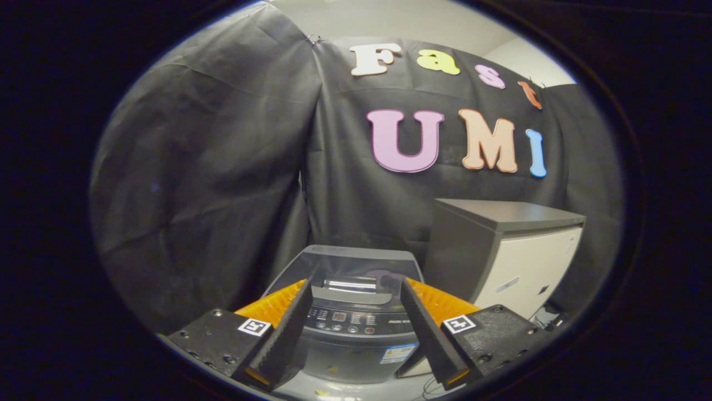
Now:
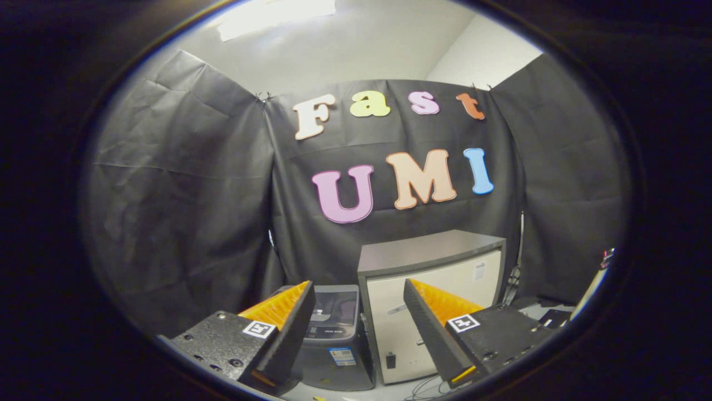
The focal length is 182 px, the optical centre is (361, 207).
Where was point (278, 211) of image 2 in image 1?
[317, 146]
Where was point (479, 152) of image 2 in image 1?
[538, 136]
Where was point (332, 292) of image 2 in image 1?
[378, 257]
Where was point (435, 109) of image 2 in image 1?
[501, 85]
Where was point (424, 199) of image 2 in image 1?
[490, 164]
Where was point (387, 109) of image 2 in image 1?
[456, 70]
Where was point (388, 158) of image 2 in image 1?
[461, 111]
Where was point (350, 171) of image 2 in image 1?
[417, 115]
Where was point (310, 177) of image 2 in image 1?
[365, 113]
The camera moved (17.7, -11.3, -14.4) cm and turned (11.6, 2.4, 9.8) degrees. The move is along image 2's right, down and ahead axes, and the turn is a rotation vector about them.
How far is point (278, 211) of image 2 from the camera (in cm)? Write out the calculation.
Match in image 1: (317, 146)
Lens distortion: too large to triangulate
Estimated depth ≈ 81.7 cm
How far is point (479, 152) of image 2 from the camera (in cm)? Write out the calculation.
Match in image 1: (538, 136)
Lens distortion: too large to triangulate
Estimated depth ≈ 76.6 cm
